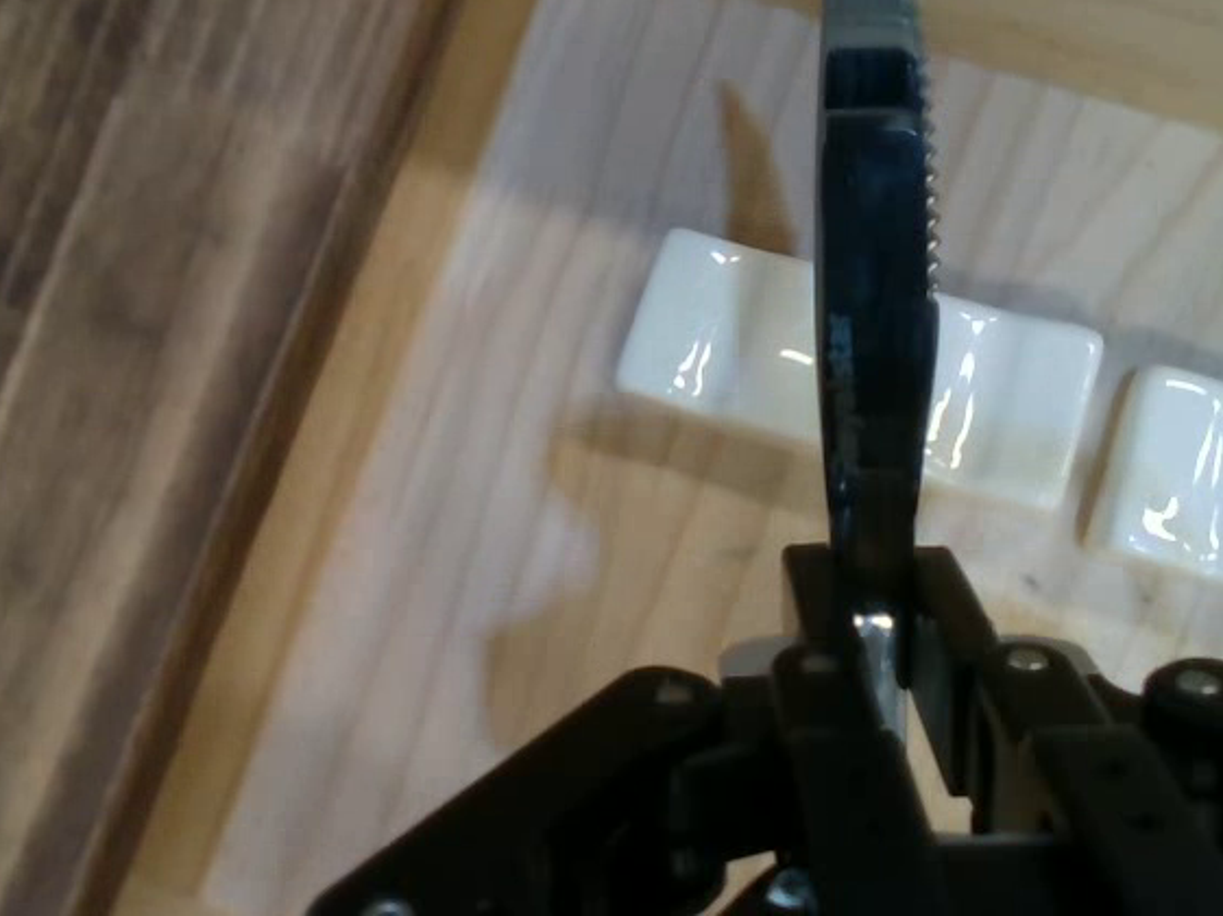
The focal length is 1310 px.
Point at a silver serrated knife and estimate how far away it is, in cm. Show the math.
Position in the image: (875, 267)
Edges: (815, 267), (933, 264)
Size in pixels = sqrt((933 - 815)^2 + (267 - 264)^2) = 118 px
Real size: about 1.3 cm
Distance = focal length * real size / size in pixels = 1310 * 1.3 / 118 = 14.4 cm
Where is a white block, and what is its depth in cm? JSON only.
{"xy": [1217, 474], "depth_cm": 28.5}
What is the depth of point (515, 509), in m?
0.335
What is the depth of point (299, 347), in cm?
23.5
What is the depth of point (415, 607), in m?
0.337
